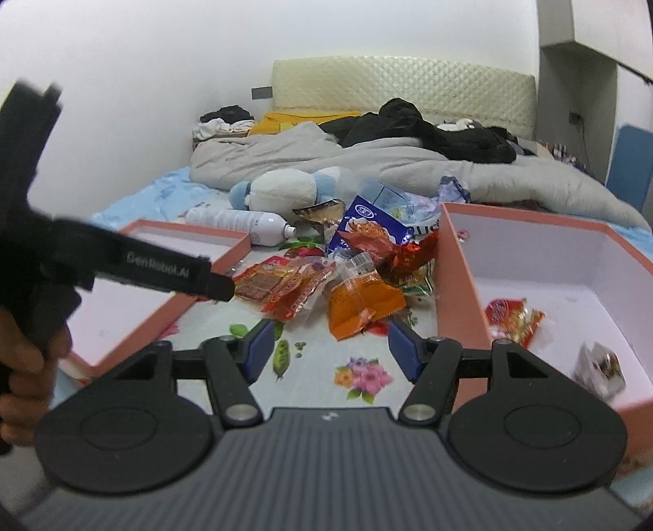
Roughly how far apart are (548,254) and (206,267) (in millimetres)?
474

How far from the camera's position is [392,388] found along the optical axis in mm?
270

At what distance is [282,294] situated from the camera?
1.184 ft

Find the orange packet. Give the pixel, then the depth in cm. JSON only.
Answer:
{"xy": [359, 306], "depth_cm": 35.0}

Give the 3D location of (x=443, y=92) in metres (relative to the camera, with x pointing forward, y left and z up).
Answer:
(1.654, -0.719, 1.033)

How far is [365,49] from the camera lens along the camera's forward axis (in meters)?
1.705

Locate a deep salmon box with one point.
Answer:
(457, 278)

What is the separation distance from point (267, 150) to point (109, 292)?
2.532 feet

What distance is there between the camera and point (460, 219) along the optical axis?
40.5cm

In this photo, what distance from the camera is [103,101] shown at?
1050 millimetres

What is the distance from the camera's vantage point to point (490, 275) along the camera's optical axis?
0.429 metres

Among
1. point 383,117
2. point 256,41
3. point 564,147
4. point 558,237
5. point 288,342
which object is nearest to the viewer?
point 288,342

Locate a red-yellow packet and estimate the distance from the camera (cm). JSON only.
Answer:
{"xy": [514, 317], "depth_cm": 32.4}

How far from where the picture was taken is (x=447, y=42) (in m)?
1.539

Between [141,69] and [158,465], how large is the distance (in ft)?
6.217

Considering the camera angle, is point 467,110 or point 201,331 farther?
point 467,110

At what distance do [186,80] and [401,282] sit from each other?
1.987 meters

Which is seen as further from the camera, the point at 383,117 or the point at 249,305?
the point at 383,117

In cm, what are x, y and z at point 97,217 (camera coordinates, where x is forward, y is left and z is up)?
(70.2, 69.1, 10.9)

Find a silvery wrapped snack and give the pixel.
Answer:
(600, 368)

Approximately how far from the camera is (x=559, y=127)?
4.978 feet
